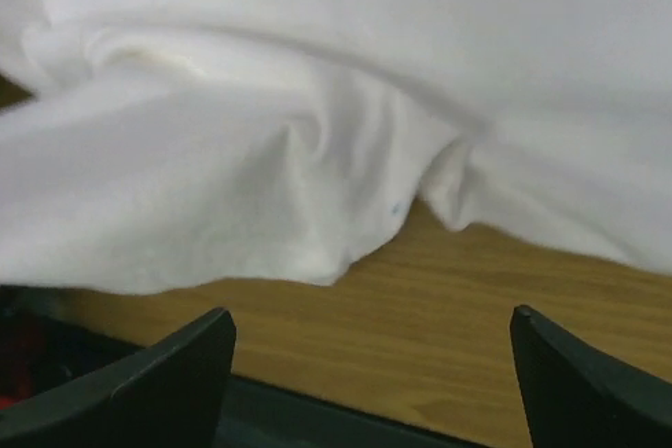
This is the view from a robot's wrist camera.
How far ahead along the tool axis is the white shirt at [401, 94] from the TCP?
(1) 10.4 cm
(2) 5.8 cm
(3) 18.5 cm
(1) 10.4 cm
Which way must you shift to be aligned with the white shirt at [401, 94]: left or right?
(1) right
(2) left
(1) right
